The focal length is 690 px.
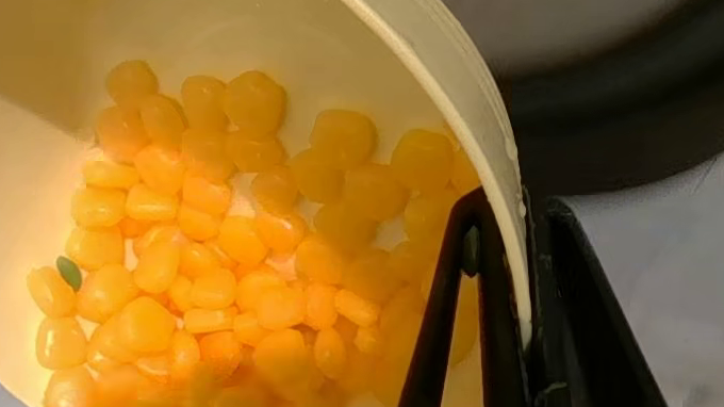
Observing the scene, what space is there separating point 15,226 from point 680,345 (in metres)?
0.373

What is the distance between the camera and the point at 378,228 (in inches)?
6.44

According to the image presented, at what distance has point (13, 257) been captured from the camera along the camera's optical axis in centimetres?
19.3

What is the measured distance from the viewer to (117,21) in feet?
0.583

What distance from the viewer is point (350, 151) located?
0.167 m

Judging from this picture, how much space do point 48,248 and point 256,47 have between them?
0.082m

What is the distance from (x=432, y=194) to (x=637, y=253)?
0.925 ft

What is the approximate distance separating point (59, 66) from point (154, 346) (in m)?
0.074

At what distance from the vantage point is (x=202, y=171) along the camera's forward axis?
184 mm

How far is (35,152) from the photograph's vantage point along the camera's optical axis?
0.193m

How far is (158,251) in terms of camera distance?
0.606ft

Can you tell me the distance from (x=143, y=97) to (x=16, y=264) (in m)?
0.057

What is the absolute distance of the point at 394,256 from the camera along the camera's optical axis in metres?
0.161

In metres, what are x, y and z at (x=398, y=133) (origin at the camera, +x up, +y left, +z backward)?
(0.016, -0.009, -0.165)

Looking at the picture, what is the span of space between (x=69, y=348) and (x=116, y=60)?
7.7 centimetres

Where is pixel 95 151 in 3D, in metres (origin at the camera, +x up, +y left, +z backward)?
(0.014, 0.073, -0.200)

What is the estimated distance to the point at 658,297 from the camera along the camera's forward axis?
0.404 meters

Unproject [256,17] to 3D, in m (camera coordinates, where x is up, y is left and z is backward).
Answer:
(0.044, 0.025, -0.171)
